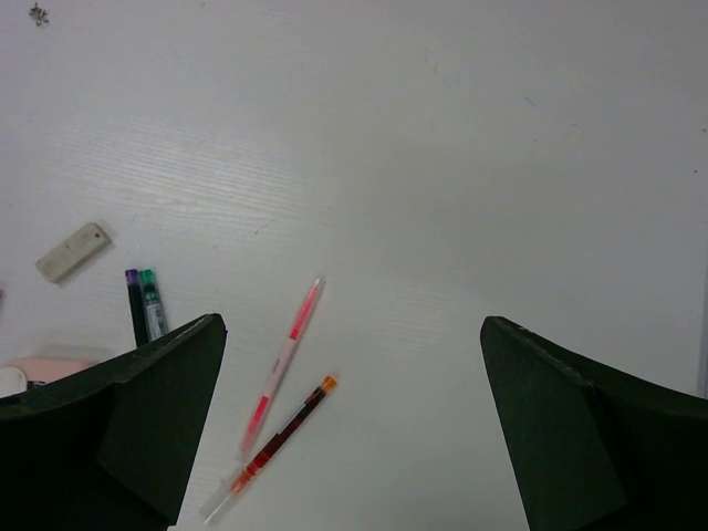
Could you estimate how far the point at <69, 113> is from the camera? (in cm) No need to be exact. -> 36
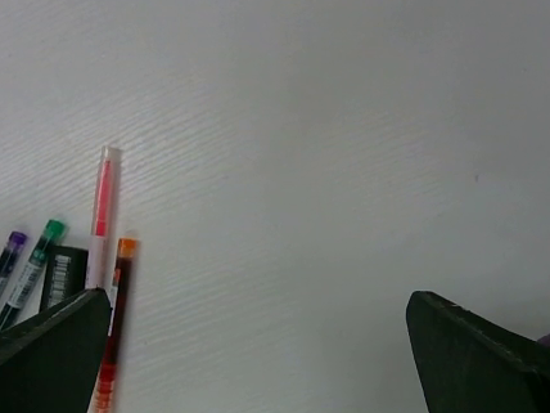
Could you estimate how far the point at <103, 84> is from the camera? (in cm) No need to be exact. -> 30
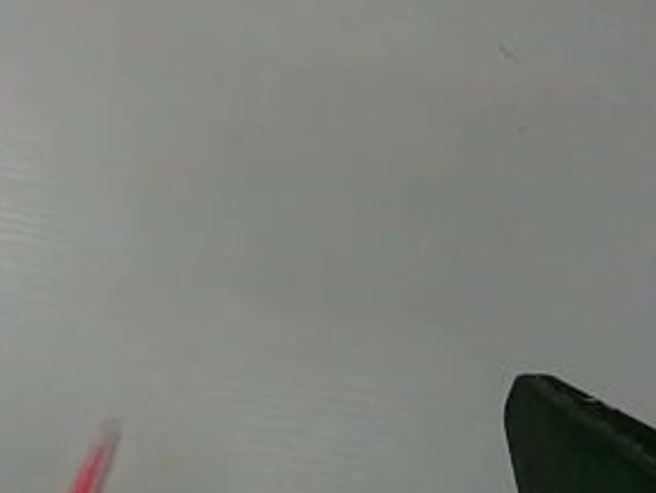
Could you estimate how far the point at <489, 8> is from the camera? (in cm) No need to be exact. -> 43
